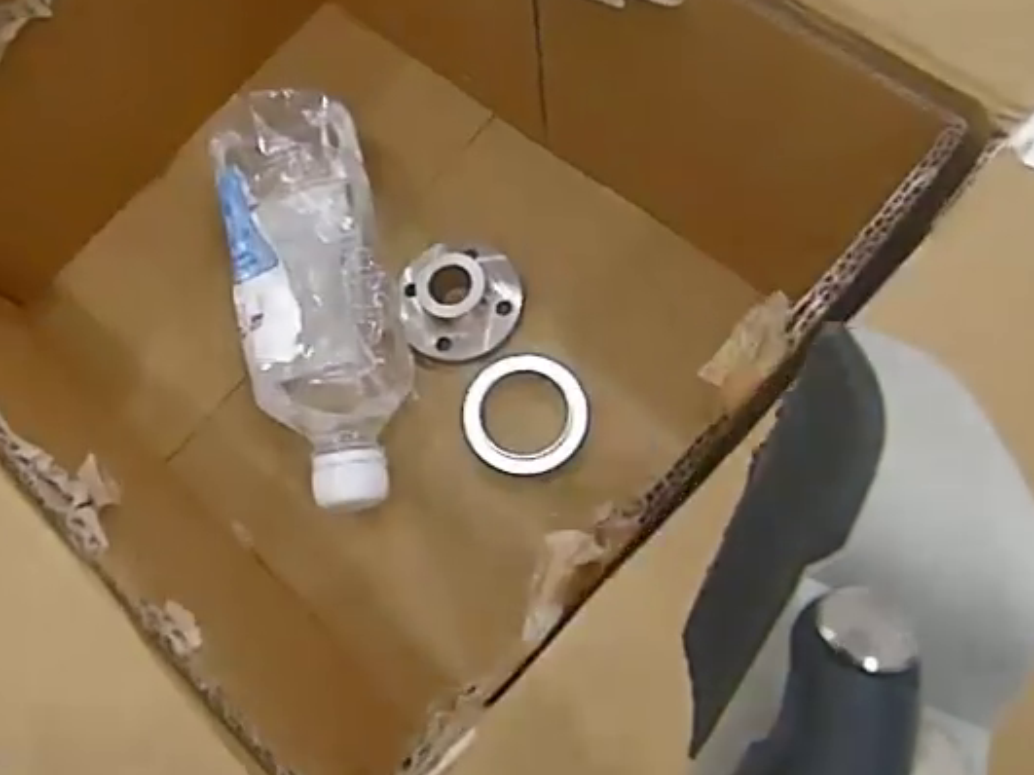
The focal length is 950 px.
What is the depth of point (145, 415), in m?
0.428
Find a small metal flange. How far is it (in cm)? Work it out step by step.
Pixel: (460, 296)
Endpoints: (461, 248), (461, 365)
Apparent size = 365 − 248 = 117 px
True size ≈ 5.0 cm
Depth = focal length × true size / apparent size = 950 × 5.0 / 117 = 40.6 cm
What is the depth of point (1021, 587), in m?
0.076
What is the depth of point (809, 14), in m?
0.245
